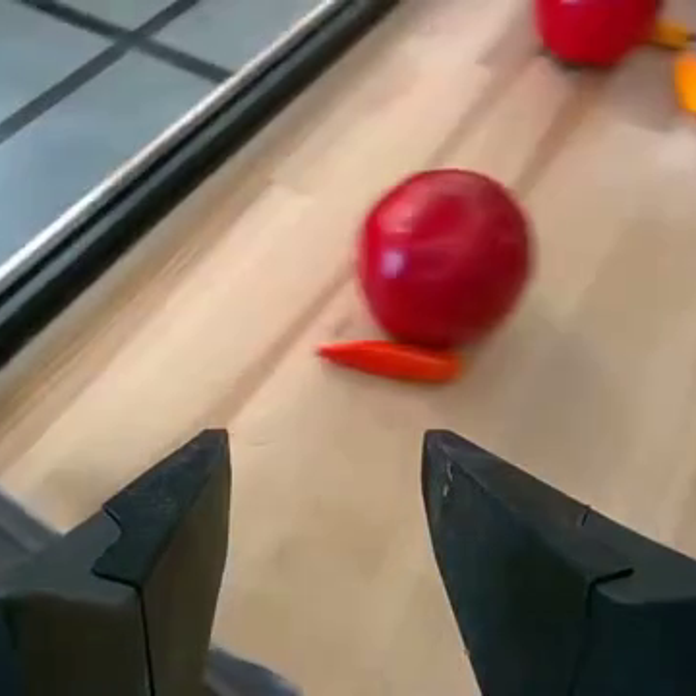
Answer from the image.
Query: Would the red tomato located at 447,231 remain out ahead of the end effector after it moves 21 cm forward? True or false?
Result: false
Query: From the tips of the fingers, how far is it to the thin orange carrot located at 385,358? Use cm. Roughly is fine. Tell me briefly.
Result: Approximately 14 cm.
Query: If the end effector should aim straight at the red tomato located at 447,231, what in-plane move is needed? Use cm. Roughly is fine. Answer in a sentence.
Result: Move the gripper 5 cm to the right and 2 cm up.
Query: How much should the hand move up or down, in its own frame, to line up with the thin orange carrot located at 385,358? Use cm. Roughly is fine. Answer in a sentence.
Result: In the gripper frame, the vertical correction needed to align with the thin orange carrot located at 385,358 is 3 cm down.
